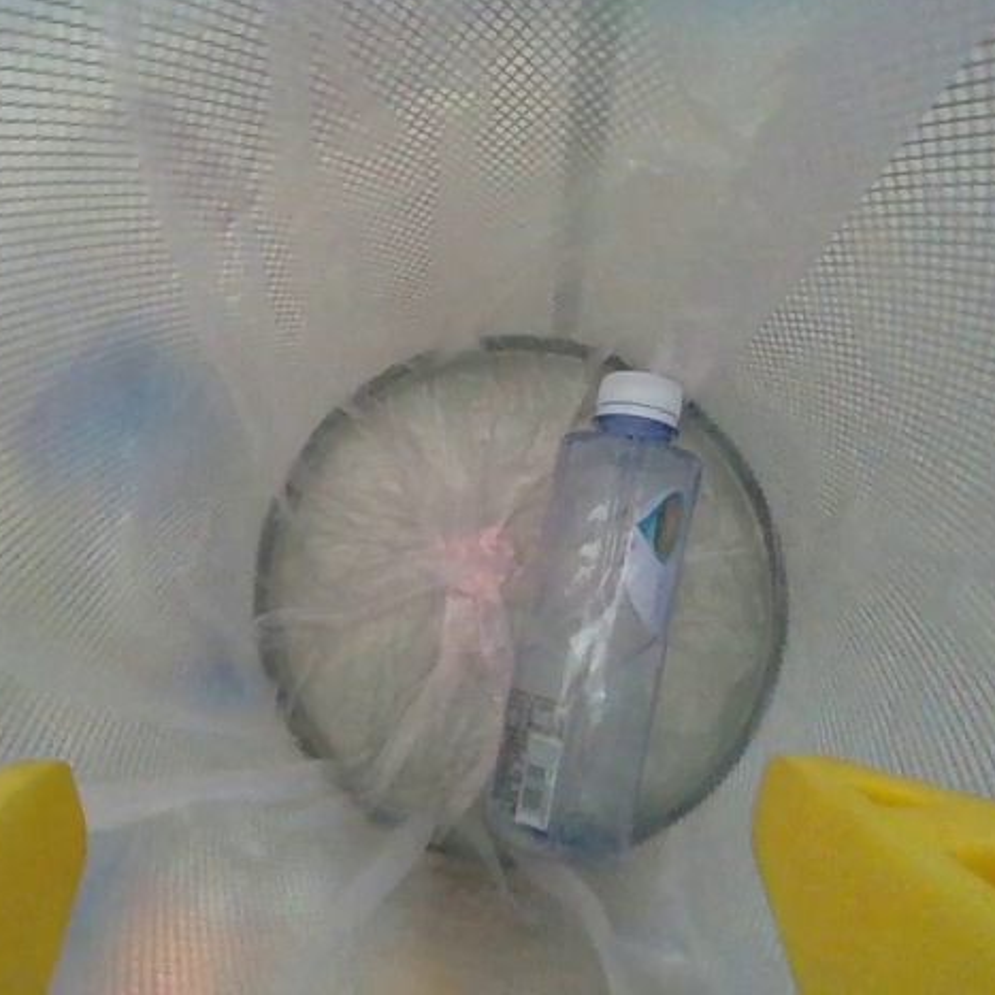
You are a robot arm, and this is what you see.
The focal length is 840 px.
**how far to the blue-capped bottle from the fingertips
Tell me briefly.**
The distance separating the blue-capped bottle from the fingertips is 22.0 cm.

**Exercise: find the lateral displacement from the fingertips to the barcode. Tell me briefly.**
Measured left/right from the fingertips, the barcode sits 4.8 cm to the right.

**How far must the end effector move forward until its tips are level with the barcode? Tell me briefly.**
The gripper's remaining advance to be level with the barcode is 15.7 cm.

